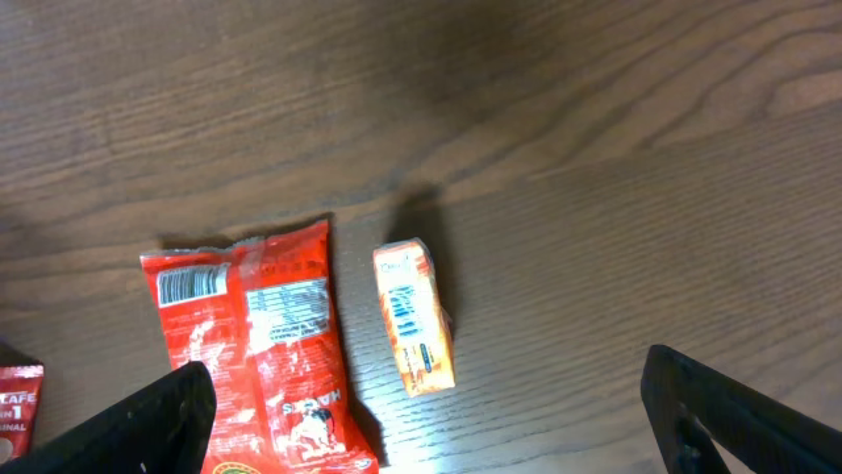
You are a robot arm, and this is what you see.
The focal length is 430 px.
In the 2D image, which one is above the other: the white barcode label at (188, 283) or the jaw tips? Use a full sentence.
In the 2D image, the white barcode label at (188, 283) is above the jaw tips.
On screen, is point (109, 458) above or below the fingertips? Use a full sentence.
In the picture, point (109, 458) is below the fingertips.
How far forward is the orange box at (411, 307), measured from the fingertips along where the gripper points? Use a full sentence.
The fingertips would come level with the orange box at (411, 307) after a forward move of 103 millimeters.
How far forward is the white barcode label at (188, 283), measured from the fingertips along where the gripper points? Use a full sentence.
The fingertips would come level with the white barcode label at (188, 283) after a forward move of 130 millimeters.
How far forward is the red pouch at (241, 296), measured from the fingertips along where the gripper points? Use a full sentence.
The fingertips would come level with the red pouch at (241, 296) after a forward move of 124 millimeters.
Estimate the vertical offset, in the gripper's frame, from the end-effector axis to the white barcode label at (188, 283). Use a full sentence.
The up/down offset of the white barcode label at (188, 283) from the tool axis, in the gripper's own frame, is 51 millimeters down.
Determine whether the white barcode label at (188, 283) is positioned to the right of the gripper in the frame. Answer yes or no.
no
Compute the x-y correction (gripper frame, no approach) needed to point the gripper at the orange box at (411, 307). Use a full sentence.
The alignment correction needed for the orange box at (411, 307) in the gripper's own frame is 4 millimeters left and 47 millimeters down.
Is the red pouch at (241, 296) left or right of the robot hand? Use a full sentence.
The red pouch at (241, 296) lies to the gripper's left.
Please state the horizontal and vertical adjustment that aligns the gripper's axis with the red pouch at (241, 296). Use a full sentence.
To line the gripper up with the red pouch at (241, 296) in its own frame, it should move 96 millimeters left and 56 millimeters down.
